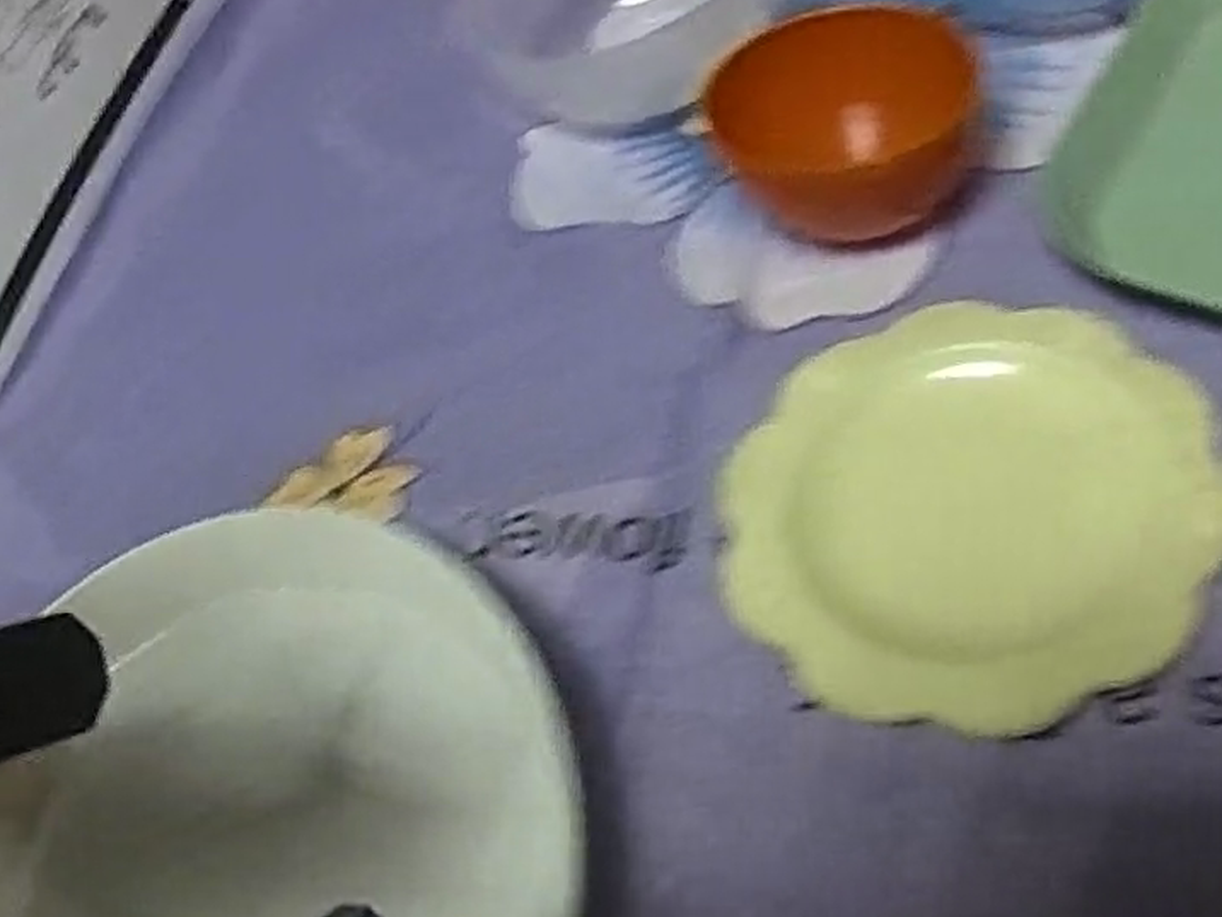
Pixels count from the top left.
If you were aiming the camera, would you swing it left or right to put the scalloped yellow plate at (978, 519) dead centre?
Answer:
right
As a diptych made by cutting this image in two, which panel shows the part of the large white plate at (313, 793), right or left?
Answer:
left
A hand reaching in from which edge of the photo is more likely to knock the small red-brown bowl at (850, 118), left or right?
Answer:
right
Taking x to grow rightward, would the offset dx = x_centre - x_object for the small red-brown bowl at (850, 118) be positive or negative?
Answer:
negative
